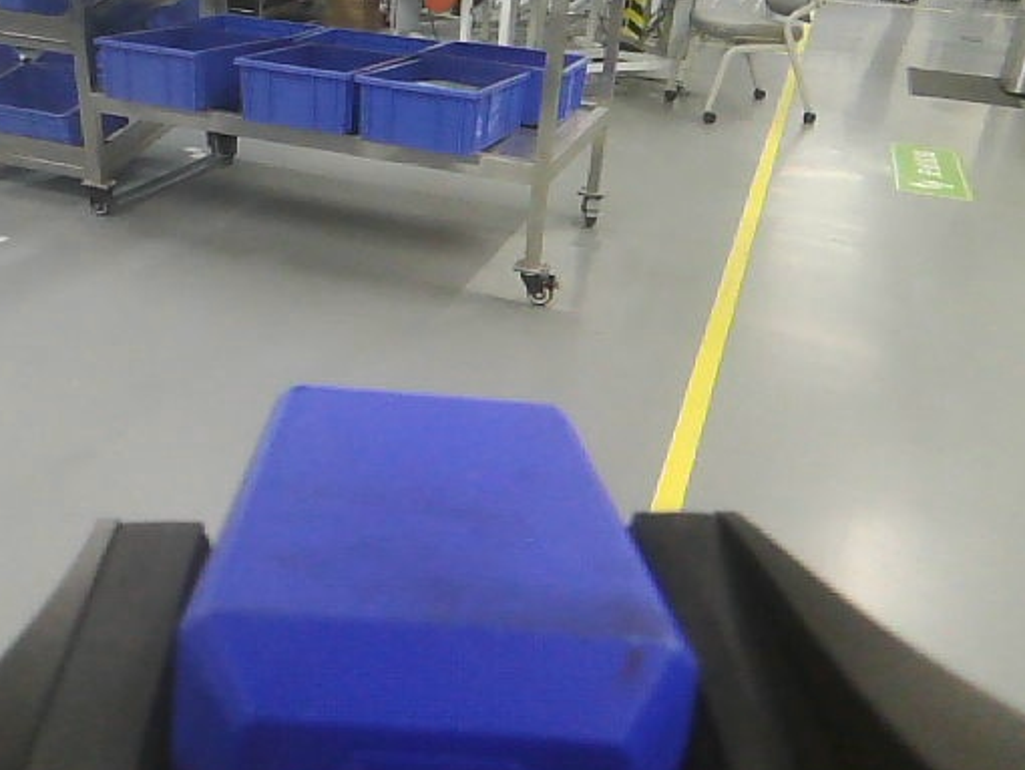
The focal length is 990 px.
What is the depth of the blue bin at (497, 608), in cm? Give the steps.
True size ≈ 3.9 cm
Opposite edges: (187, 608), (666, 608)
Size in the image = 666 − 187 = 479 px
Depth = focal length × true size ÷ size in the image = 990 × 3.9 ÷ 479 = 8.1 cm
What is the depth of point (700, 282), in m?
2.76
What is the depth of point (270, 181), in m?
3.41
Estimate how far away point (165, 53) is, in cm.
270.4
